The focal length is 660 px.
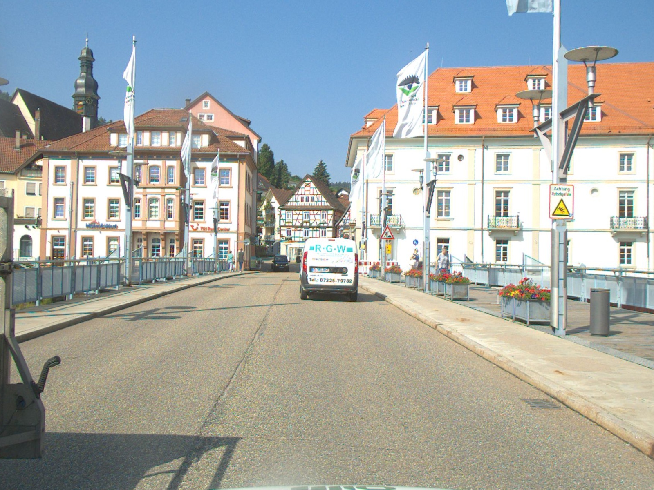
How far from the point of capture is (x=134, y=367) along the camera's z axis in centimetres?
774

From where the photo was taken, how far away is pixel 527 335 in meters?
11.2

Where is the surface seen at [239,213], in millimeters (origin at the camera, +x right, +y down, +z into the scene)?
(-8325, -2835, 62255)

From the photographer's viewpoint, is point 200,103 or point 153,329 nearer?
point 153,329

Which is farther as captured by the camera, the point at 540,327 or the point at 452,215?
the point at 452,215

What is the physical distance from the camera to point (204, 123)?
71.3m

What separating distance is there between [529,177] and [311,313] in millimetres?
40177

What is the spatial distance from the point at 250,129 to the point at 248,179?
7889 mm

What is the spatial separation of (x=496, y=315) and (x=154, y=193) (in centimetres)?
5130

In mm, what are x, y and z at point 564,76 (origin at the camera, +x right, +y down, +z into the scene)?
(4217, -2850, 11843)

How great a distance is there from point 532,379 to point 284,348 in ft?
11.4

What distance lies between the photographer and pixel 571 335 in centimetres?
1132

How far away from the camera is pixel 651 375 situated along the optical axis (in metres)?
7.70

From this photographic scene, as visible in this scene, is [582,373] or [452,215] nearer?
[582,373]

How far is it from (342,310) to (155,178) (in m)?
49.0

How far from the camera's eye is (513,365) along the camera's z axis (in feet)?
28.2

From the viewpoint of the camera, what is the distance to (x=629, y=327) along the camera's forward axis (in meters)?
12.8

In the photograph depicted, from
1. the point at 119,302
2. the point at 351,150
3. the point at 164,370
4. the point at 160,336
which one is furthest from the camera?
the point at 351,150

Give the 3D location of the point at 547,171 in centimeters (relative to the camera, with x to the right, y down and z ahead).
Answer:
(1695, -536, 5114)

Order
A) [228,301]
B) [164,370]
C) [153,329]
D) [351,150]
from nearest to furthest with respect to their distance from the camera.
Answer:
[164,370] → [153,329] → [228,301] → [351,150]

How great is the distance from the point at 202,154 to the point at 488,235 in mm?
27678

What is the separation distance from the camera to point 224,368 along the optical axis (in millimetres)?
7801

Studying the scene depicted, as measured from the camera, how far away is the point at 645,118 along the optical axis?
170 feet
